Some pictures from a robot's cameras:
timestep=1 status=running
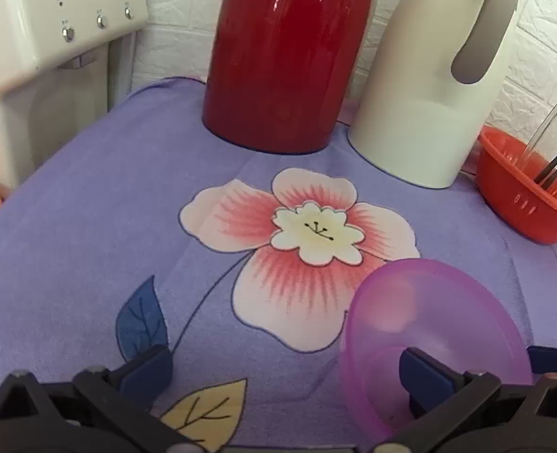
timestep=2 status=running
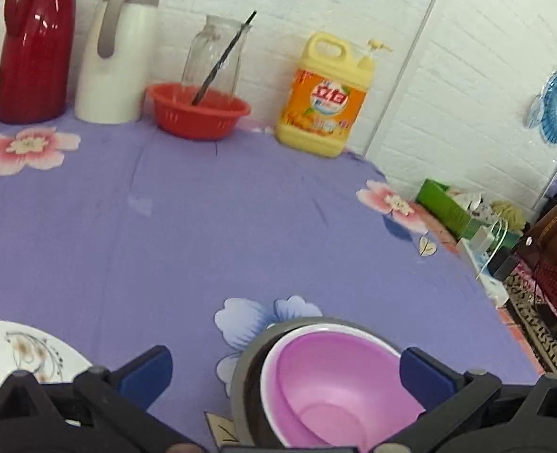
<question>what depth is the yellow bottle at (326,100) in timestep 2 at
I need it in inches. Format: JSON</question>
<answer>{"result_in": 24.6}</answer>
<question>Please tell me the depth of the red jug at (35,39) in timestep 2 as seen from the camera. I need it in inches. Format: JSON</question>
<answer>{"result_in": 15.6}</answer>
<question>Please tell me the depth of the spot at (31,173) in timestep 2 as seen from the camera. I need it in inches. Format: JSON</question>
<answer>{"result_in": 13.3}</answer>
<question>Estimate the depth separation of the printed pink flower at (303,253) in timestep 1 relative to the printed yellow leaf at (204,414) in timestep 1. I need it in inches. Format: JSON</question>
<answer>{"result_in": 3.4}</answer>
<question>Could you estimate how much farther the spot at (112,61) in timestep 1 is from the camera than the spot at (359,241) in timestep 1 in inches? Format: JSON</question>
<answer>{"result_in": 7.7}</answer>
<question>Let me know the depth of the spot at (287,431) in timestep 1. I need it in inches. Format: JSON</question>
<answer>{"result_in": 5.1}</answer>
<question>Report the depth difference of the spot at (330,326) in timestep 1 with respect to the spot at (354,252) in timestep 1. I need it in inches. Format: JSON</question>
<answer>{"result_in": -1.9}</answer>
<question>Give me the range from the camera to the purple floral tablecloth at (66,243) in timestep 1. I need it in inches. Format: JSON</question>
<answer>{"result_in": 7.0}</answer>
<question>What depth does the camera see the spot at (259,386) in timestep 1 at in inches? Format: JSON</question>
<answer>{"result_in": 5.6}</answer>
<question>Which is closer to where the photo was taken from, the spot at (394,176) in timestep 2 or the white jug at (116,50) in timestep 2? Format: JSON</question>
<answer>{"result": "white jug at (116,50) in timestep 2"}</answer>
